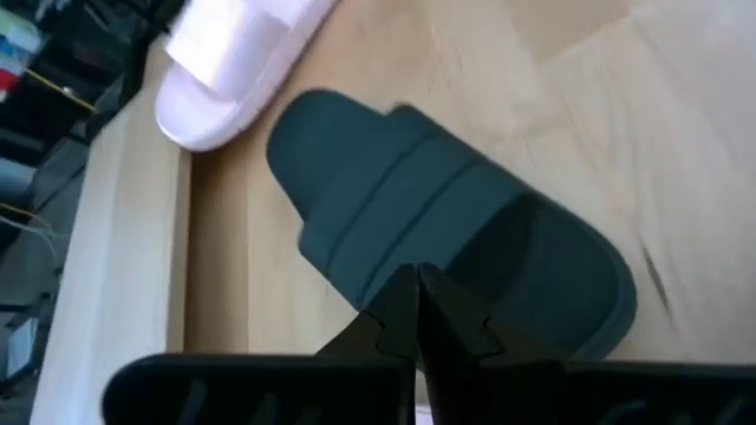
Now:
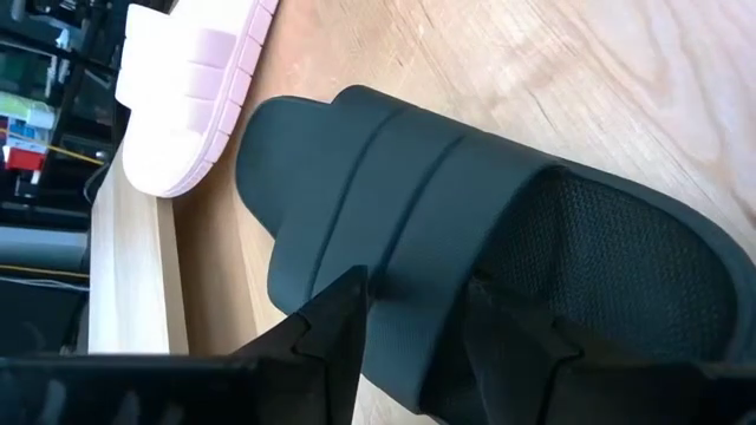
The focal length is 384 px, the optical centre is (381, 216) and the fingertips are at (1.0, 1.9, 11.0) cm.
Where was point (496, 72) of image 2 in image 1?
[503, 118]
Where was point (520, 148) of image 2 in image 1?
[512, 178]
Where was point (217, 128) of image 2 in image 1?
[253, 100]
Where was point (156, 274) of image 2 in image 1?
[166, 229]
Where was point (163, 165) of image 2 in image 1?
[196, 122]
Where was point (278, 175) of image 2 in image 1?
[310, 154]
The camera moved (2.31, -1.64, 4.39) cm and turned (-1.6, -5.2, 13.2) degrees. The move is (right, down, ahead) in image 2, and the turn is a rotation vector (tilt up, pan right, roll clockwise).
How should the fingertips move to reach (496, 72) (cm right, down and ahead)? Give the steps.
Same point in image 1: (503, 118)
Lens distortion: small
Without the rotation = (503, 118) rotated by (1.6, 5.2, -13.2) degrees = (515, 73)
Parallax in x = 515 - 496 = 19 px
Pixels from centre = 515 - 381 = 134 px
Depth = (focal length * move right - pixels from centre * move ahead) / parallax = (384 * 2.31 - 134 * 4.39) / 19 = (887.04 - 588.26) / 19 = 298.78 / 19 = 15.7 cm
Right of the camera = (x - centre x) * depth / focal length = (496 - 381) * 15.7 / 384 = 4.7 cm
Down from the camera = (y - centre y) * depth / focal length = (72 - 216) * 15.7 / 384 = -5.9 cm
From the fingertips = (right, down, depth) - fingertips = (4.7, -5.9, 15.7) - (1.0, 1.9, 11.0) = (3.7, -7.8, 4.7) cm
If I closed now, would that point be between the fingertips? no
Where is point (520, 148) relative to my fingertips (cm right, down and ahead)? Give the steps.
Same point in image 1: (512, 178)
Lens distortion: small
Without the rotation = (512, 178) rotated by (1.6, 5.2, -13.2) degrees = (539, 132)
Parallax in x = 539 - 520 = 19 px
Pixels from centre = 539 - 381 = 158 px
Depth = (focal length * move right - pixels from centre * move ahead) / parallax = (384 * 2.31 - 158 * 4.39) / 19 = (887.04 - 693.62) / 19 = 193.42 / 19 = 10.2 cm
Right of the camera = (x - centre x) * depth / focal length = (520 - 381) * 10.2 / 384 = 3.7 cm
Down from the camera = (y - centre y) * depth / focal length = (148 - 216) * 10.2 / 384 = -1.8 cm
From the fingertips = (right, down, depth) - fingertips = (3.7, -1.8, 10.2) - (1.0, 1.9, 11.0) = (2.7, -3.7, -0.8) cm
If I closed now, would that point be between the fingertips? no
